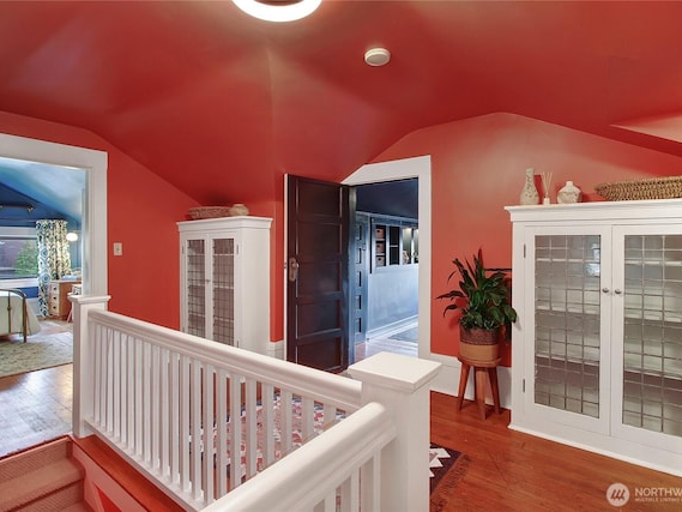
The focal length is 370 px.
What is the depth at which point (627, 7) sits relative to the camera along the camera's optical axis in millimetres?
1412

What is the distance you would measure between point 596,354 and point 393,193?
11.0ft

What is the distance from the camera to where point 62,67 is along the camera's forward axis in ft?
7.12

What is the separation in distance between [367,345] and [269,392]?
3.71 m

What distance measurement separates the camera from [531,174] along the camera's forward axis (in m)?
2.56

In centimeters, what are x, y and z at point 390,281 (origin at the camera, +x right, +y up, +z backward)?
(77, -39, -583)

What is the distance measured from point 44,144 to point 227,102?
1.62m

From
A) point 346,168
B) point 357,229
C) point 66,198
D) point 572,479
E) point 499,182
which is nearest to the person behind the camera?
point 572,479

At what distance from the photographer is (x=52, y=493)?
2082mm

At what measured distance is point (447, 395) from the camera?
306 cm

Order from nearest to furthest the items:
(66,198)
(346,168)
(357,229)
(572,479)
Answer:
(572,479)
(346,168)
(357,229)
(66,198)

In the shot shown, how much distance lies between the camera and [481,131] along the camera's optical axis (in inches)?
116

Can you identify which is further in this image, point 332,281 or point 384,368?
point 332,281

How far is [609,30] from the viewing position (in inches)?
60.8

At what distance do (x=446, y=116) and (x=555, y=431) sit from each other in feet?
7.71

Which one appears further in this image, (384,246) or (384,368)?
(384,246)

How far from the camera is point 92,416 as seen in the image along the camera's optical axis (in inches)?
89.7

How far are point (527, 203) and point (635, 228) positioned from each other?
60 centimetres

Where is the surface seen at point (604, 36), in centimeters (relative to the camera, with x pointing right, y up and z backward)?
(111, 92, -159)

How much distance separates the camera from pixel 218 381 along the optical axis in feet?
4.92

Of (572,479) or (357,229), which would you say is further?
(357,229)

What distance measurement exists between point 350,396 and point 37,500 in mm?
2183

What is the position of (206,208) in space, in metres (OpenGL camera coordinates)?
(-1.27, 0.45, -3.49)
